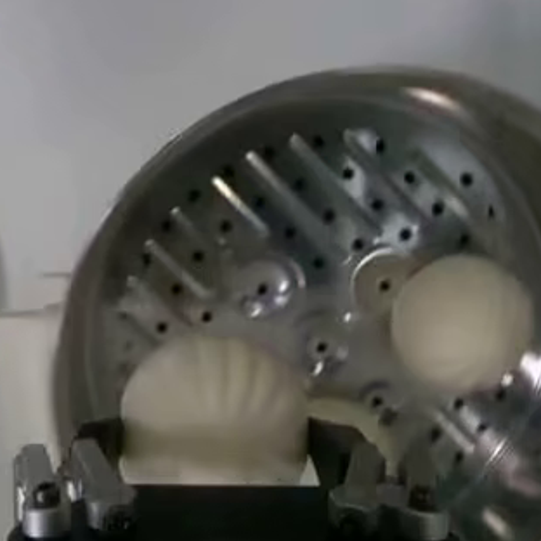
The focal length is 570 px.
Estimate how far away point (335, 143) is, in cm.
31.4
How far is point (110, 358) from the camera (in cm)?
34.1
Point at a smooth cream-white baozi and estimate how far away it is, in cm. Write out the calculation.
Pixel: (462, 316)
Endpoints: (412, 372), (510, 274)
Apparent size = √((510 − 412)² + (372 − 274)²) = 139 px
Actual size ≈ 7.5 cm
Depth = focal length × actual size ÷ apparent size = 570 × 7.5 ÷ 139 = 30.8 cm
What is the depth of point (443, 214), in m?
0.328
